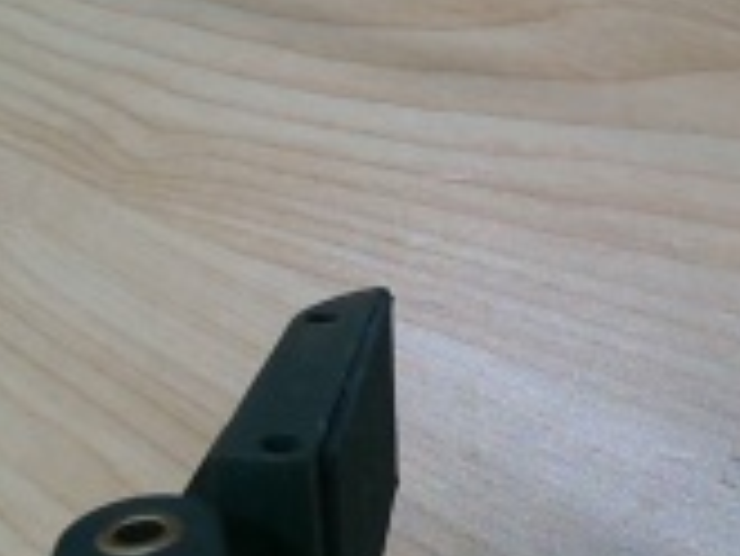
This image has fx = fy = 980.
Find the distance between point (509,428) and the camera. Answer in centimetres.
Point (509,428) sits about 14.2 centimetres away.
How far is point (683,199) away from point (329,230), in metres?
Roughly 0.062 metres in a straight line.
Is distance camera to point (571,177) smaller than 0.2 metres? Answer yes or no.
Yes.
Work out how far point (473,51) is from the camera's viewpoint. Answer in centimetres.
It's roughly 19.8 centimetres from the lens.
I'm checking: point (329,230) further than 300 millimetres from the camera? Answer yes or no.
No.
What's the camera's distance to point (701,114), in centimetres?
It's roughly 17.1 centimetres from the lens.
